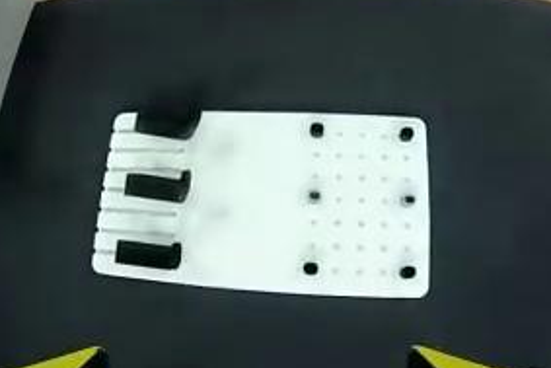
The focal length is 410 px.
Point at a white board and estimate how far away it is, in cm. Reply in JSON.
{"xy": [285, 203], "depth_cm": 34.8}
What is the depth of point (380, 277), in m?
0.326
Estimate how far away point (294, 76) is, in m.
0.382
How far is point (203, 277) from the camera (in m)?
0.342
